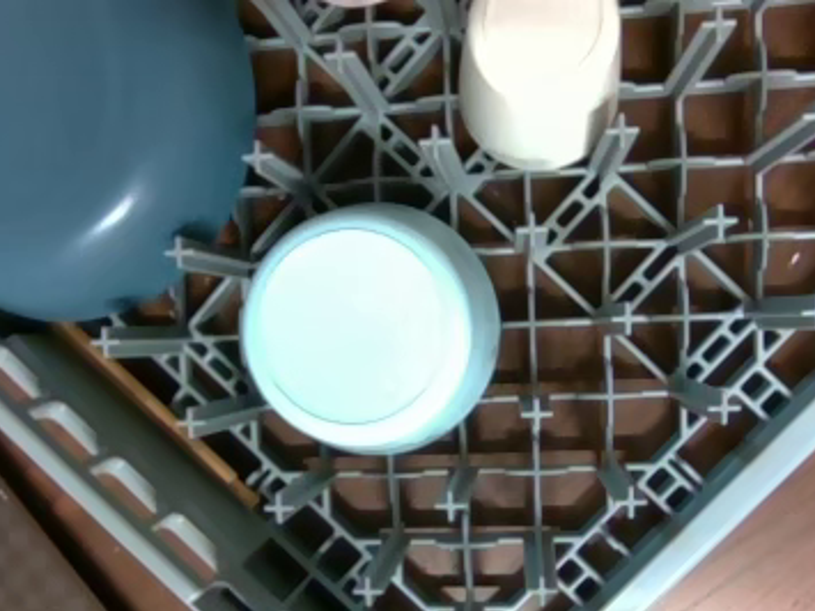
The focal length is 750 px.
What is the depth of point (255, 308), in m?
0.315
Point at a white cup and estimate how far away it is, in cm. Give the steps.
Position in the image: (538, 60)
Edge pixels: (460, 84), (616, 84)
Apparent span = 616 - 460 = 156 px
Real span ≈ 6.3 cm
Depth = focal length × real span / apparent span = 750 × 6.3 / 156 = 30.3 cm
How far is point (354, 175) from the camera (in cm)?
38.5
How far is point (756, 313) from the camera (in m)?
0.362
